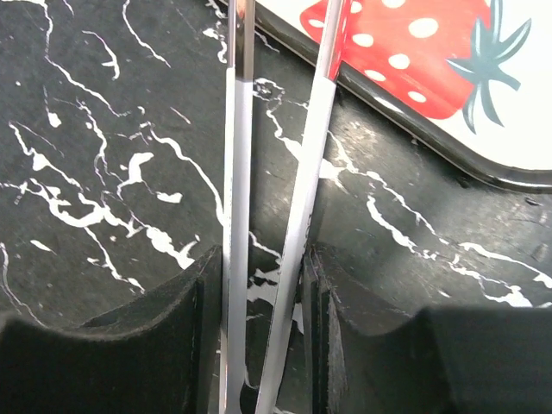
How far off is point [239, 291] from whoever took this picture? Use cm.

15.7 centimetres

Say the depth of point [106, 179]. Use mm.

171 millimetres

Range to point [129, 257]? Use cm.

17.0 centimetres

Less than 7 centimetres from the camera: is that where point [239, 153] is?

nope

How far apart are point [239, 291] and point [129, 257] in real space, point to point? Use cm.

5.4 centimetres

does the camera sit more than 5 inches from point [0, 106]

yep

